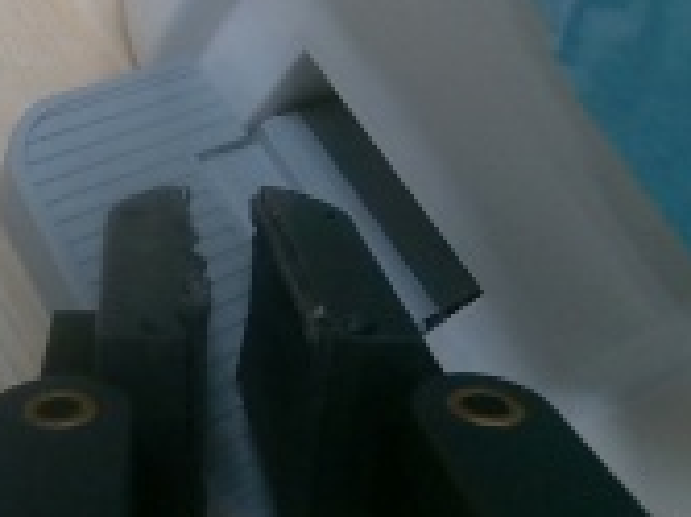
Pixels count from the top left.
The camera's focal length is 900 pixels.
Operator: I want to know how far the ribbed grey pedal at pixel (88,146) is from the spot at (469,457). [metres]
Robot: 0.060 m
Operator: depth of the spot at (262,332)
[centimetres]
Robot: 8.9 cm
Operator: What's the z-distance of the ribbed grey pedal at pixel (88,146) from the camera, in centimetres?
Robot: 10.4 cm
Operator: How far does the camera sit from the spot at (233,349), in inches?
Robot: 3.8 in
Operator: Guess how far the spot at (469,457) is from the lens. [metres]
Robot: 0.067 m
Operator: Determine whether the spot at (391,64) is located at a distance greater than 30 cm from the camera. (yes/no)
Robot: No
